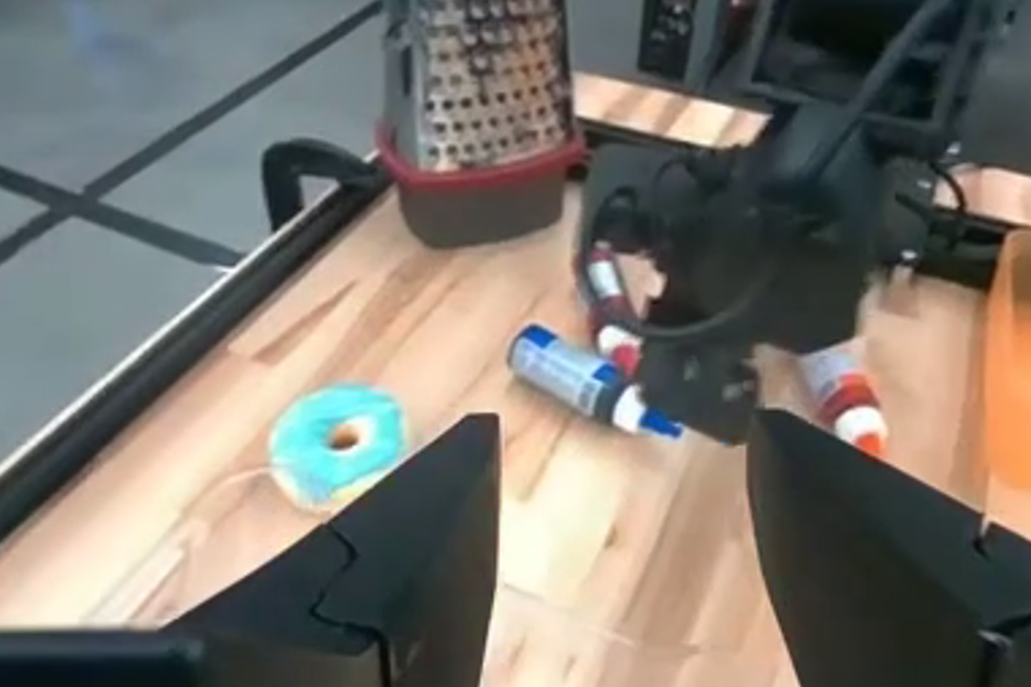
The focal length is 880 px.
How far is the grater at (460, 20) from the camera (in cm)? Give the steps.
Real size ≈ 12.5 cm
Edges: (386, 20), (565, 20)
Size in pixels = 565 - 386 = 179 px
Distance from the camera = focal length × real size / size in pixels = 880 × 12.5 / 179 = 61.5 cm
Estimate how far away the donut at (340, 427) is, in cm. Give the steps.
Real size ≈ 8.2 cm
Edges: (277, 485), (392, 398)
Size in pixels = √((392 - 277)² + (485 - 398)²) = 144 px
Distance from the camera = focal length × real size / size in pixels = 880 × 8.2 / 144 = 50.1 cm
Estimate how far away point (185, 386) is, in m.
0.58
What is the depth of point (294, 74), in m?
2.84
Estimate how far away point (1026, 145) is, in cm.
243.8
